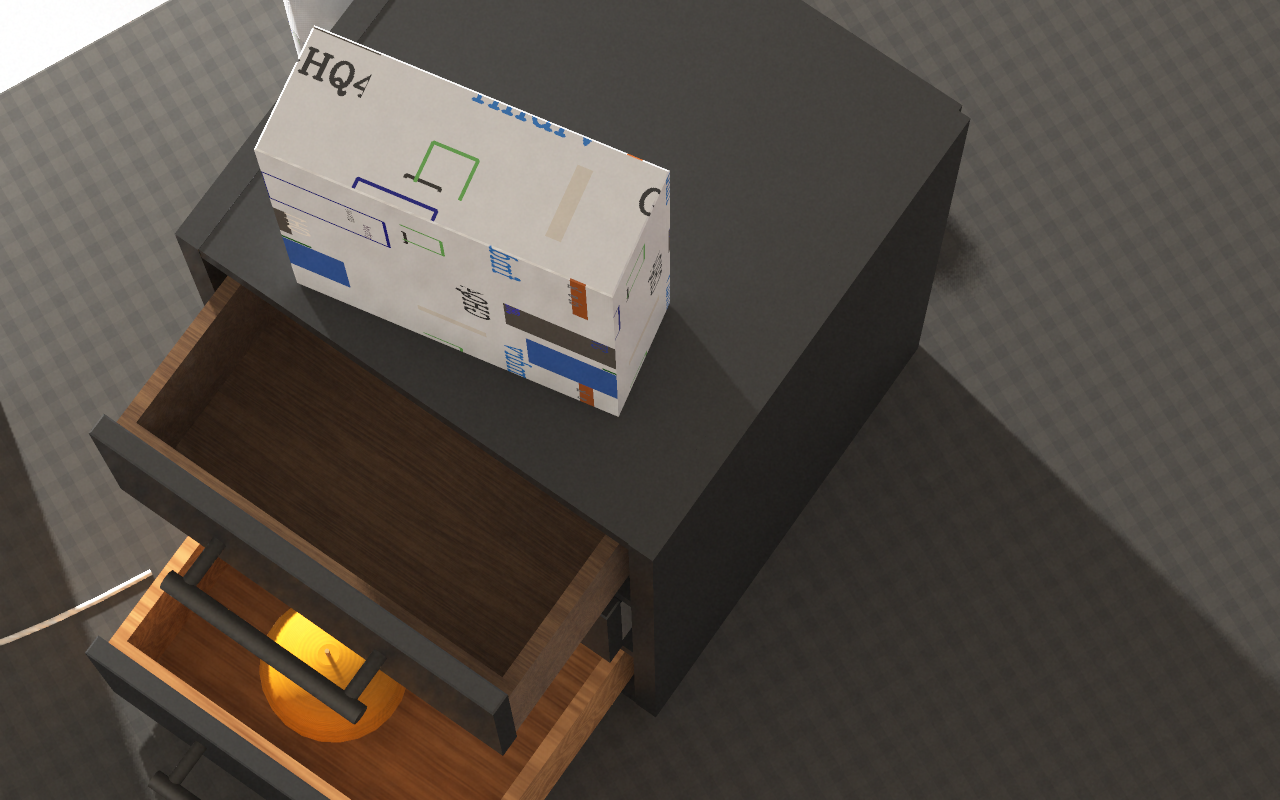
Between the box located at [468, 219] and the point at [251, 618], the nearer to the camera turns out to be the box located at [468, 219].
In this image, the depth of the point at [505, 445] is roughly 6.0 feet.
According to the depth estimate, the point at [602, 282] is 5.4 feet from the camera.
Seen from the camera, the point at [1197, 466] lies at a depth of 7.4 feet.
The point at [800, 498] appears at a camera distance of 7.2 feet.
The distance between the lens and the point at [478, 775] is 7.2 feet.
